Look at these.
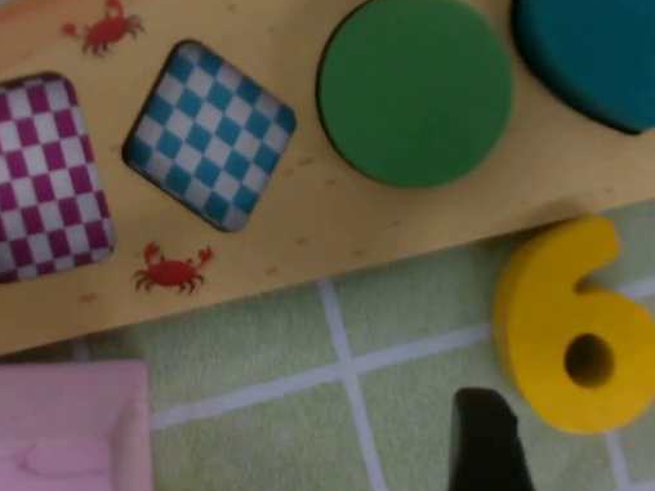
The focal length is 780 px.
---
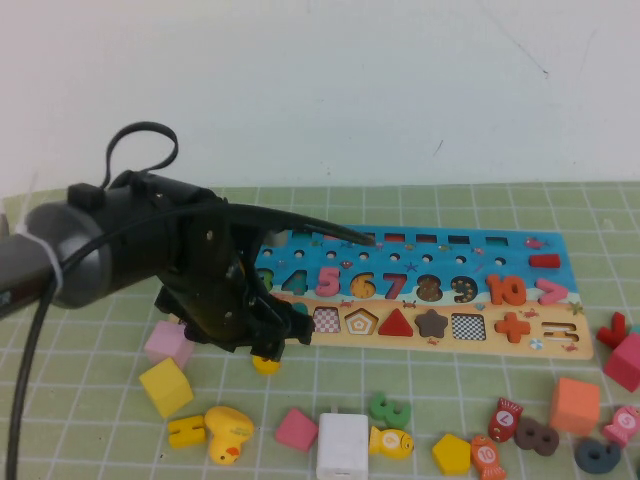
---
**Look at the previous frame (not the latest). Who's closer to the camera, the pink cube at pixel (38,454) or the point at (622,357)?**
the pink cube at pixel (38,454)

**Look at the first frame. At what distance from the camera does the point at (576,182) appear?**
15.3 centimeters

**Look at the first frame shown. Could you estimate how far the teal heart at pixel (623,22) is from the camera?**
14.3 centimeters

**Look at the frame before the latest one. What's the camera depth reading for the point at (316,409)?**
16.7 centimeters

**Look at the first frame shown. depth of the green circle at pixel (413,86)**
14.0 centimeters

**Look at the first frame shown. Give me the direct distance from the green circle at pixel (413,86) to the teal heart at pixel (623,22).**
4.1 centimeters

